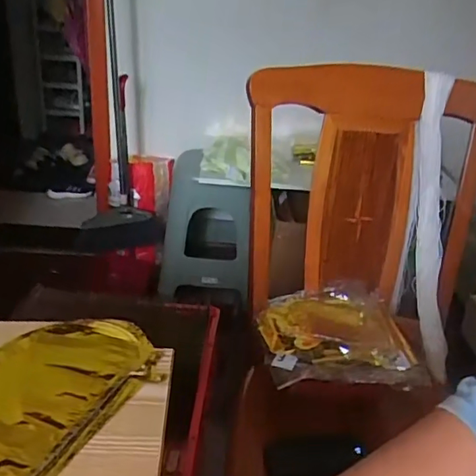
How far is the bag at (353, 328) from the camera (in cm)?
95.5
